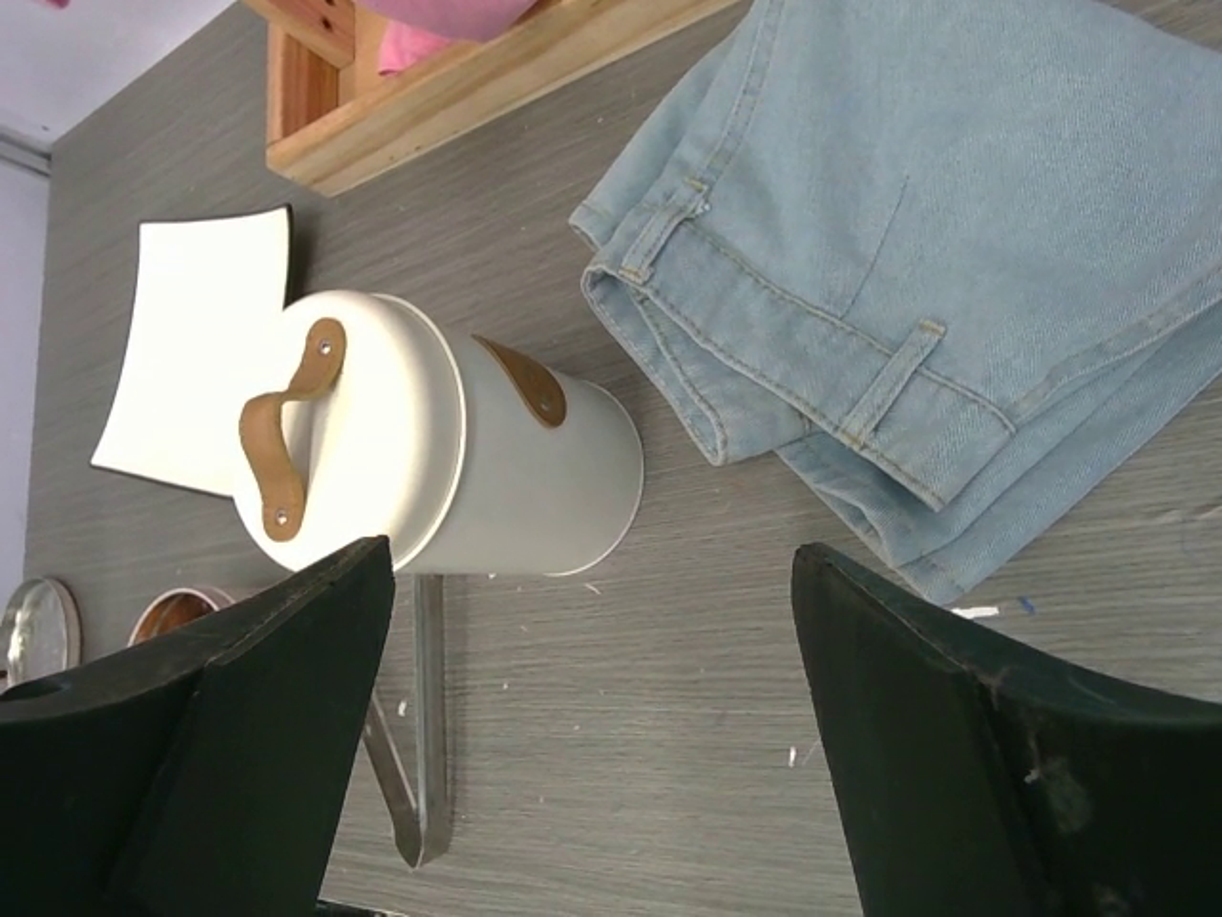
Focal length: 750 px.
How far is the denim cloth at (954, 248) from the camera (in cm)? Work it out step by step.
Real size ≈ 24.6 cm
Edge pixels: (730, 38), (1152, 433)
Size in the image = √((1152 − 730)² + (433 − 38)²) = 578 px
Depth = focal length × real size ÷ size in the image = 750 × 24.6 ÷ 578 = 31.9 cm
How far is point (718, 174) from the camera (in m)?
0.339
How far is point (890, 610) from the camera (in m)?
0.104
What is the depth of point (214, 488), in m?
0.537
